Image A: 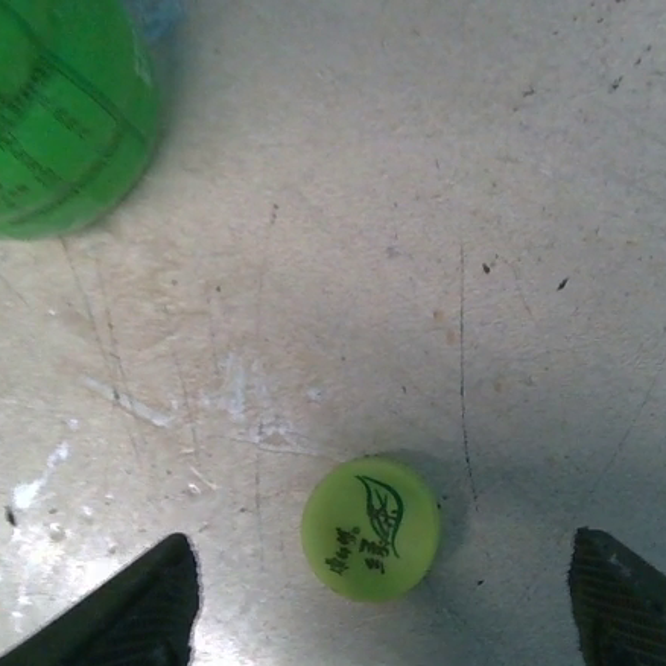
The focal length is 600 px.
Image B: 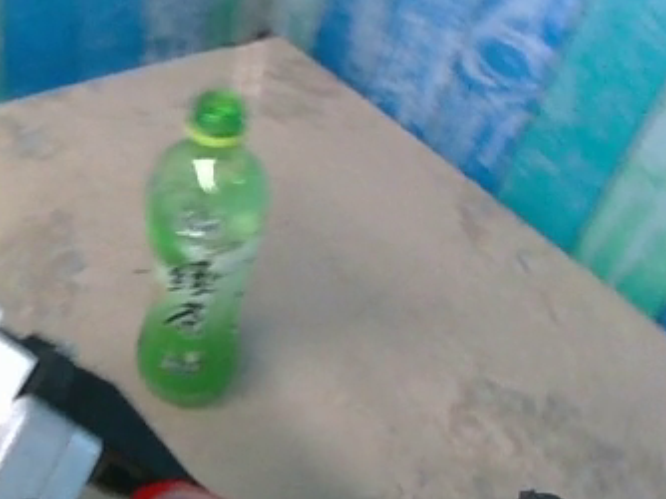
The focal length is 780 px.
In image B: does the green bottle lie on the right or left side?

left

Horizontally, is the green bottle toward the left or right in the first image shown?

left

